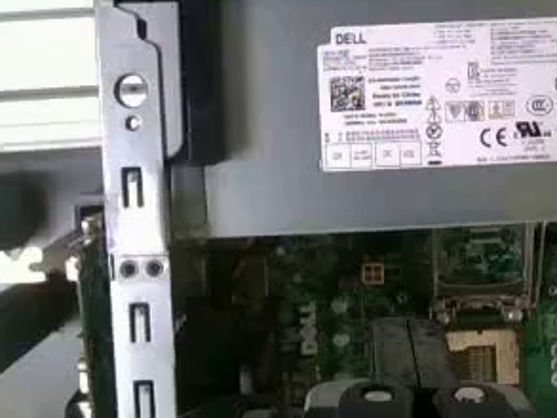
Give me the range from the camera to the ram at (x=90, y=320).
31.7 centimeters
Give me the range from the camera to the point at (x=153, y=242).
21.5 centimeters
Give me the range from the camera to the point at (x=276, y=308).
37.5 centimeters
